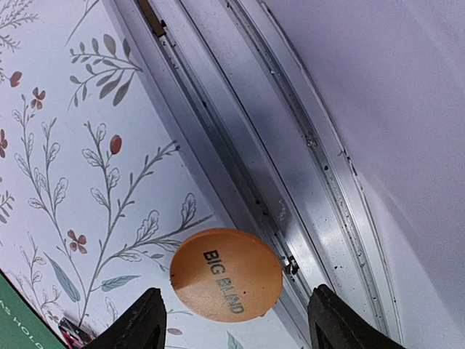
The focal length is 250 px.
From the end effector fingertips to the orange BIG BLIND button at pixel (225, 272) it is 15mm.
